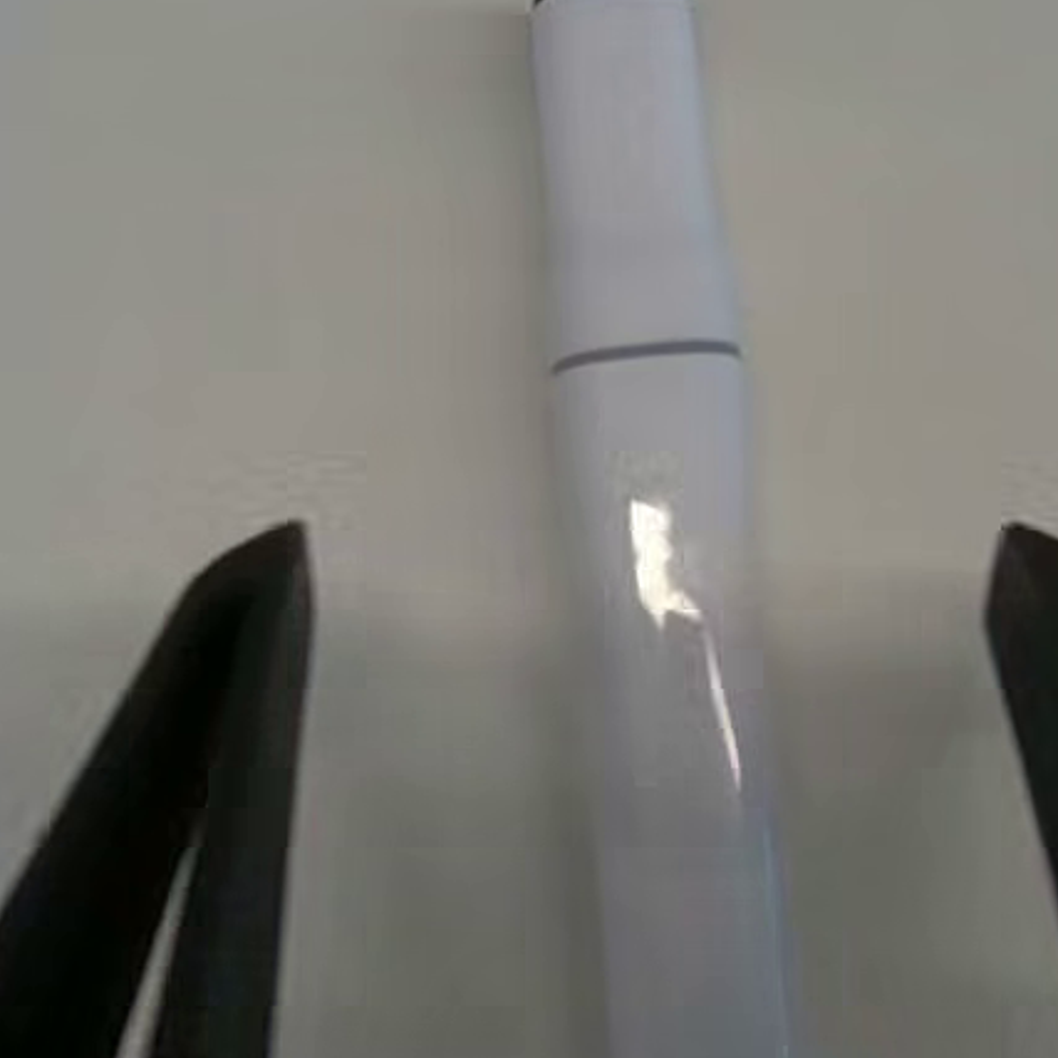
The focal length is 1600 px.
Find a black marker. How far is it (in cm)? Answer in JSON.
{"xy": [675, 732], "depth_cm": 12.8}
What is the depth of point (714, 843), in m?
0.128
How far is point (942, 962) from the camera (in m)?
0.140
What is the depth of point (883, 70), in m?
0.148
